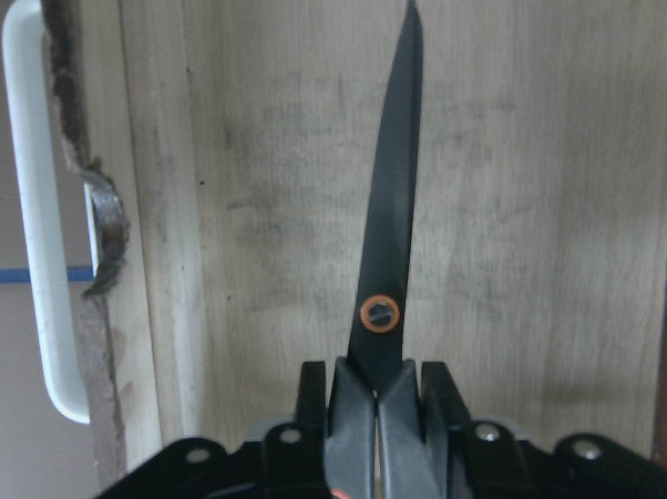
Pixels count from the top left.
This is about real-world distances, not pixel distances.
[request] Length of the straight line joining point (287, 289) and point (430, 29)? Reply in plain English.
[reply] They're about 13 centimeters apart.
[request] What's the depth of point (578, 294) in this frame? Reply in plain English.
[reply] The camera is 23 centimeters from point (578, 294).
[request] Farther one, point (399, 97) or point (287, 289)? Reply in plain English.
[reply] My answer is point (287, 289).
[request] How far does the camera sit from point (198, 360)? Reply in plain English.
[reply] I'd say 22 centimeters.
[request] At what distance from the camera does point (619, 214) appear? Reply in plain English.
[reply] Somewhere near 22 centimeters.
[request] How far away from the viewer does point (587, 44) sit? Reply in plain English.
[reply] That's 21 centimeters.
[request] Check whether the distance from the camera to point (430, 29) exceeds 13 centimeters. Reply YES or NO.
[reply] YES
